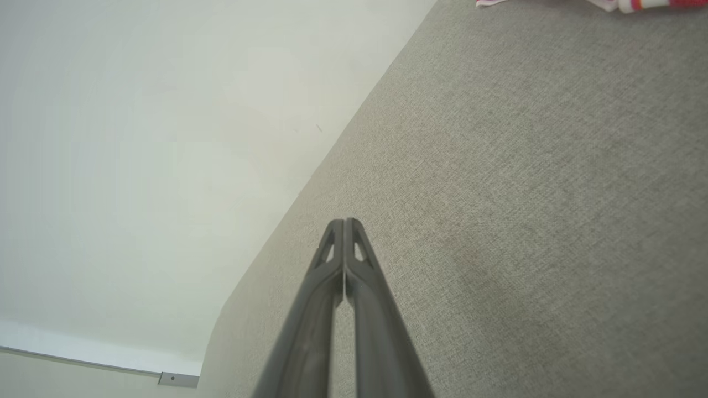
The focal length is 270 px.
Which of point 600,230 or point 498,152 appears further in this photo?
point 498,152

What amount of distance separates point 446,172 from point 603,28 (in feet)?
0.428

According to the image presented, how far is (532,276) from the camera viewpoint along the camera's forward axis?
14.3 cm

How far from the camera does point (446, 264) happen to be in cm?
19.0

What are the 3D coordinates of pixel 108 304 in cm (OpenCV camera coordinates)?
(-75.1, 26.3, 78.9)

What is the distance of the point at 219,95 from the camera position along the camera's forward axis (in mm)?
537

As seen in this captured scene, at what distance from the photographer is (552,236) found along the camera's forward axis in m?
0.143

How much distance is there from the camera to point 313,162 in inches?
24.97

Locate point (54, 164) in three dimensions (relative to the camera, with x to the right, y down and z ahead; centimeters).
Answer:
(-62.8, -11.3, 53.0)

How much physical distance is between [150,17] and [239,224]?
446 mm

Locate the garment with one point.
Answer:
[636, 5]

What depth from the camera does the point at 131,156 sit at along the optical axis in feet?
1.893

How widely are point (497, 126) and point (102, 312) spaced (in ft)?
3.711

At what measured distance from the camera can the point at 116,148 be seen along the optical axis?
56.5 cm

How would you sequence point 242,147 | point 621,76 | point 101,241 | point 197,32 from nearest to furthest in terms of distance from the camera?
point 621,76, point 197,32, point 242,147, point 101,241

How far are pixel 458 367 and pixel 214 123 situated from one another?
0.613 metres

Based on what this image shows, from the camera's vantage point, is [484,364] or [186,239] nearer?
[484,364]

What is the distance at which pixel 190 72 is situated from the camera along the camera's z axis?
1.669 feet
